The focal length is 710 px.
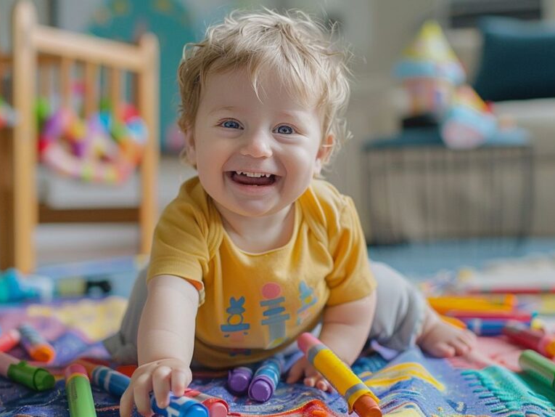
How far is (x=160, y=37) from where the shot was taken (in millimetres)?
3893

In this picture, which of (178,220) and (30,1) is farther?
(30,1)

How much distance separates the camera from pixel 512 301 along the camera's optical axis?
1319 millimetres

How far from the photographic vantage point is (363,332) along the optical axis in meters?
0.86

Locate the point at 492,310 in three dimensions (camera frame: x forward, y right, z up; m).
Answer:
(1.18, 0.36, -0.17)

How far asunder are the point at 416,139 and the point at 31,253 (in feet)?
4.12

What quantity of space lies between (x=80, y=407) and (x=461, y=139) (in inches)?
72.0

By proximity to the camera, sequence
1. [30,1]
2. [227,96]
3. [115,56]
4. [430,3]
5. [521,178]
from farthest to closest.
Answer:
[430,3] > [30,1] > [521,178] > [115,56] > [227,96]

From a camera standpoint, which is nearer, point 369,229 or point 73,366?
point 73,366

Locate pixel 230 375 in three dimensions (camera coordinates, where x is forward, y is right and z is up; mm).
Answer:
(797, -53, -186)

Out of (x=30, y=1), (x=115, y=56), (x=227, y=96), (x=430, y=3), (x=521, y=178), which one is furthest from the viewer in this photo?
(x=430, y=3)

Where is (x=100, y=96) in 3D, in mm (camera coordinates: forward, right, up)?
(3685, -914, 579)

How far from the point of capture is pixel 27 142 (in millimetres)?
1940

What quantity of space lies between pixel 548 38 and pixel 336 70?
2544mm

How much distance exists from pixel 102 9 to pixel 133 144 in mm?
1699

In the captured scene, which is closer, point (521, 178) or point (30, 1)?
point (521, 178)

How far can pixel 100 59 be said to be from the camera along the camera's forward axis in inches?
89.9

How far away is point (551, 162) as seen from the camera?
278 centimetres

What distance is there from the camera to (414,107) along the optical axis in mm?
2432

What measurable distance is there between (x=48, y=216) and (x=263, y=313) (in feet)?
6.09

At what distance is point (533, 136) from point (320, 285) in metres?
2.10

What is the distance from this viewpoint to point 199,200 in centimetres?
80

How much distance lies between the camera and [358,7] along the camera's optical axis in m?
4.29
